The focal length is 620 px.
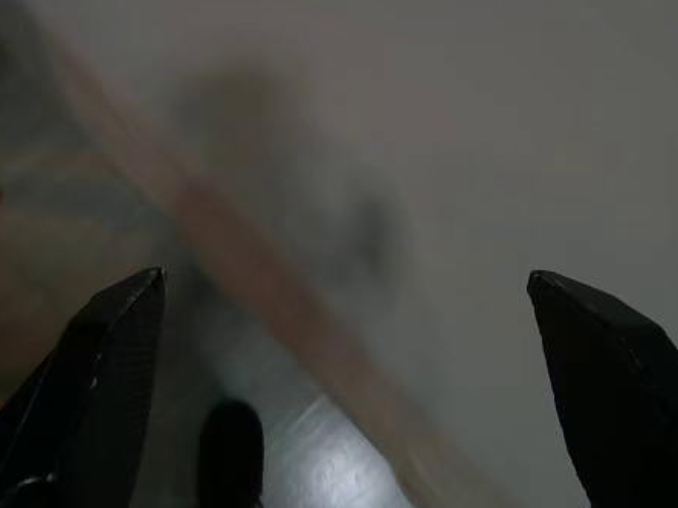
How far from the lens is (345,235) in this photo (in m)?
0.220

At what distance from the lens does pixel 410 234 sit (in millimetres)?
216

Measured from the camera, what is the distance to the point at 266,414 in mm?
758

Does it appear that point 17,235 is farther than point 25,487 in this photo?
Yes

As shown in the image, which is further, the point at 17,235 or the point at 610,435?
the point at 17,235

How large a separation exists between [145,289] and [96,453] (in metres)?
0.029

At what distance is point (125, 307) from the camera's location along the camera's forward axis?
0.089 meters

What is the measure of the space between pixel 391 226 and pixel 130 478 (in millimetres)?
144

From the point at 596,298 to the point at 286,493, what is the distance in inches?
28.50

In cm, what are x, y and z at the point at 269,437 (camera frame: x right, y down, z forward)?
(-8.5, 22.0, 76.1)

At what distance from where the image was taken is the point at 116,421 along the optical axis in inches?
3.28

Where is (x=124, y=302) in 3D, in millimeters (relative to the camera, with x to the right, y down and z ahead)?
(-31, 7, 90)

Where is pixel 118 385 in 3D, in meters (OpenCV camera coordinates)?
(-0.030, 0.018, 0.084)

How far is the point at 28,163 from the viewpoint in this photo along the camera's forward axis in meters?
0.833

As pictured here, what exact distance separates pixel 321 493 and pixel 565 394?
28.16 inches

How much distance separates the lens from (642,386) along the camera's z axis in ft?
0.256

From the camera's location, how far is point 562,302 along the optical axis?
10.1 centimetres

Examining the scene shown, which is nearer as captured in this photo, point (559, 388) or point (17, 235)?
point (559, 388)

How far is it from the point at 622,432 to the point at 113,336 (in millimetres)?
67

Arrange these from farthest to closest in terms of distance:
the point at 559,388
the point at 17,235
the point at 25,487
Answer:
the point at 17,235 > the point at 559,388 > the point at 25,487

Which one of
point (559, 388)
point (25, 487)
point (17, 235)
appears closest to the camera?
point (25, 487)

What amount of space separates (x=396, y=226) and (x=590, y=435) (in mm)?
131

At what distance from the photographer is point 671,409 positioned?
7.4 cm
